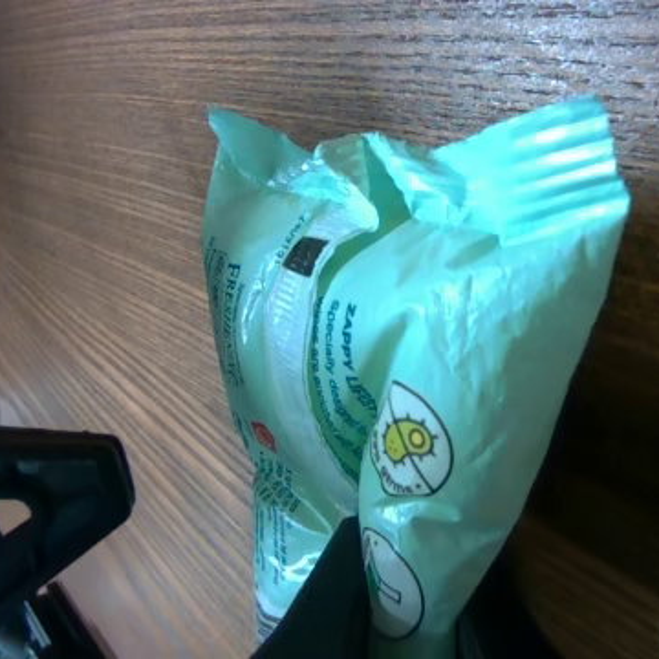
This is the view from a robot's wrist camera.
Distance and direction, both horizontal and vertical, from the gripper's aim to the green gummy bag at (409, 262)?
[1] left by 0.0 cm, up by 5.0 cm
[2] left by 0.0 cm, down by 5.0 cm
[1] left by 0.0 cm, up by 5.0 cm
